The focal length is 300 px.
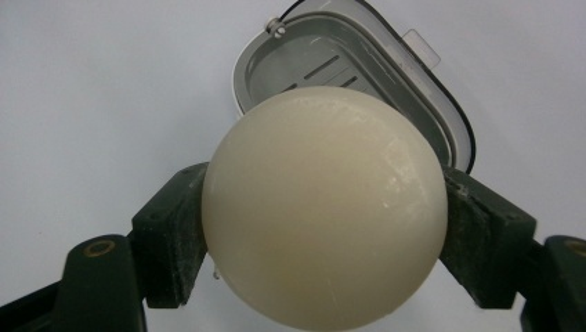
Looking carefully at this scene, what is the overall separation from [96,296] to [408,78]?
0.514 ft

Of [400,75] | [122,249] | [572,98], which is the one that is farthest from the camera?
[572,98]

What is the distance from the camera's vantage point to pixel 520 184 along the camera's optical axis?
0.185 metres

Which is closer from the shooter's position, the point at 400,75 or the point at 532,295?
the point at 532,295

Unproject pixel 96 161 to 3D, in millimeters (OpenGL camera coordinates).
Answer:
(-142, 4, -216)

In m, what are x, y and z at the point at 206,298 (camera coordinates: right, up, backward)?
(-0.057, -0.088, -0.200)

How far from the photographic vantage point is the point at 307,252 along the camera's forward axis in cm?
7.5

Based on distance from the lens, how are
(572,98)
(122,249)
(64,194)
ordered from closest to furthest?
(122,249), (572,98), (64,194)

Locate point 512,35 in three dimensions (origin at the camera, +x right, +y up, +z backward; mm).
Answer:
(142, 85, -192)

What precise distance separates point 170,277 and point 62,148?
21.0 cm

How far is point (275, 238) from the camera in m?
0.076

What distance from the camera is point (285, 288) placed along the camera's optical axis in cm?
7.7

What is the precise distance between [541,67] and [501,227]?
182 mm

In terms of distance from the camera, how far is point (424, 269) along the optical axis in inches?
3.03

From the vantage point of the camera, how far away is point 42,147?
0.222m

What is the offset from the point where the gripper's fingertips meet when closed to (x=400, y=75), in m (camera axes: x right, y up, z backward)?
(0.048, 0.057, -0.046)

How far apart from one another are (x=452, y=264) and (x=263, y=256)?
0.172 ft

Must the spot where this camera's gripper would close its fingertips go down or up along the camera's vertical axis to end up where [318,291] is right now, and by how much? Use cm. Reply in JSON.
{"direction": "down", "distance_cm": 2.3}

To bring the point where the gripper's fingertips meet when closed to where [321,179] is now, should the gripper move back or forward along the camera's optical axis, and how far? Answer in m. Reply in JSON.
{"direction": "back", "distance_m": 0.039}

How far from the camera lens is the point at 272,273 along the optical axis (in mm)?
77

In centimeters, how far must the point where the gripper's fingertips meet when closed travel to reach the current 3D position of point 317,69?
9.0

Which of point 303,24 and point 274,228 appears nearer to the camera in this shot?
point 274,228

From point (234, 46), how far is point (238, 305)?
0.177 meters

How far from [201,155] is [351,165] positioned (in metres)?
0.156

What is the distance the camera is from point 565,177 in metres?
0.182

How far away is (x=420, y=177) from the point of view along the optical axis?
2.93 inches

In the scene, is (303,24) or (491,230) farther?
(303,24)
